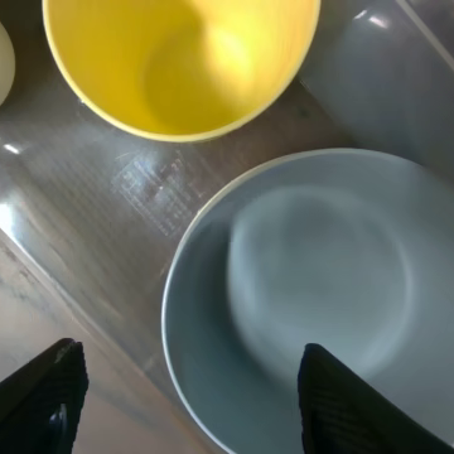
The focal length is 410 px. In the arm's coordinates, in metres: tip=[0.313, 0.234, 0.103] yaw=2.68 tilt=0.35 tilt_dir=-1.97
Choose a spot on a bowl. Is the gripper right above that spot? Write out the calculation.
Bowl: at (339, 256)
Spot straight below the gripper: (192, 290)
Error right in the image ≈ 0.074 m
Error up in the image ≈ 0.010 m
Image right, in the arm's axes = (cos(yaw), sin(yaw)) = (cos(2.68), sin(2.68)) = (-0.895, 0.445)
Image up, in the arm's axes = (-sin(yaw), cos(yaw)) = (-0.445, -0.895)
Move = error right · image right + error up · image up = 0.074 · (-0.895, 0.445) + 0.010 · (-0.445, -0.895) = (-0.071, 0.024) m
New position = tip + move = (0.313, 0.234) + (-0.071, 0.024) = (0.242, 0.258) m
Length of the move = √((-0.071)² + 0.024²) = 0.075 m
Lined up (within 0.02 m)? 0.075 ≥ 0.02, so no
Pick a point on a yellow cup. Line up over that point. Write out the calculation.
Yellow cup: at (178, 64)
Spot straight below the gripper: (192, 290)
Error right in the image ≈ -0.006 m
Error up in the image ≈ 0.103 m
Image right, in the arm's axes = (cos(yaw), sin(yaw)) = (cos(2.68), sin(2.68)) = (-0.895, 0.445)
Image up, in the arm's axes = (-sin(yaw), cos(yaw)) = (-0.445, -0.895)
Move = error right · image right + error up · image up = -0.006 · (-0.895, 0.445) + 0.103 · (-0.445, -0.895) = (-0.040, -0.095) m
New position = tip + move = (0.313, 0.234) + (-0.040, -0.095) = (0.273, 0.139) m
Length of the move = √((-0.040)² + (-0.095)²) = 0.103 m
Already lined up (within 0.02 m)? 0.103 ≥ 0.02, so no
